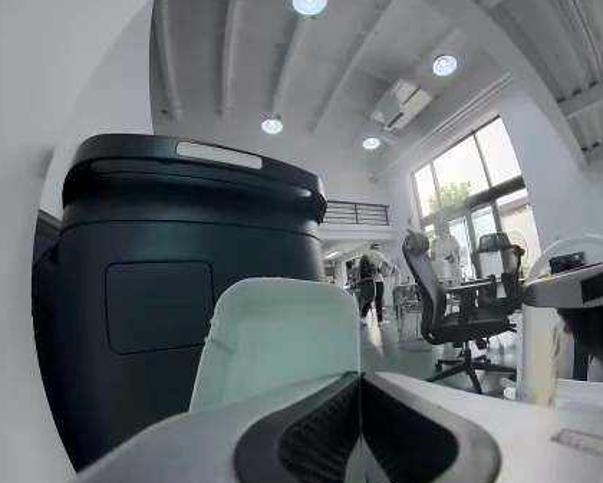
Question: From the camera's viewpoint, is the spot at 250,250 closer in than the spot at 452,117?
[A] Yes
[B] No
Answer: A

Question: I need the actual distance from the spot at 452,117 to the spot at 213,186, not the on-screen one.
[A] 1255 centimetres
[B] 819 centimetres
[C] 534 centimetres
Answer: C

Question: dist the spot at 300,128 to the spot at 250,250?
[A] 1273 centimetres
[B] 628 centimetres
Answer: B

